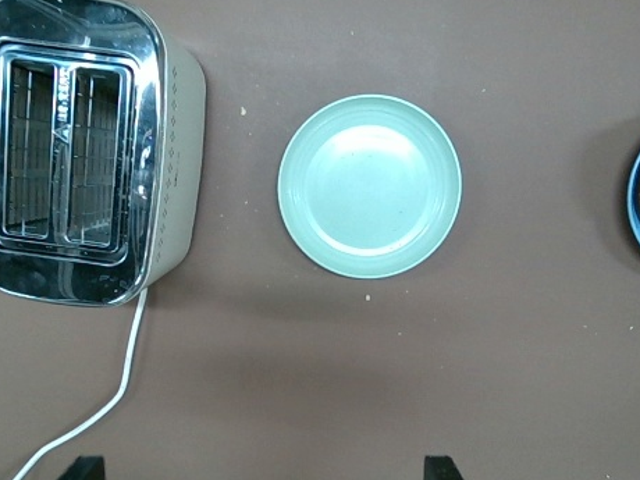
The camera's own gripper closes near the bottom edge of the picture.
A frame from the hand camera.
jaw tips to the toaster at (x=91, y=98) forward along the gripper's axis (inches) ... 11.4
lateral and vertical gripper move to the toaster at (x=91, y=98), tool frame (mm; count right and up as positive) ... -161, 172
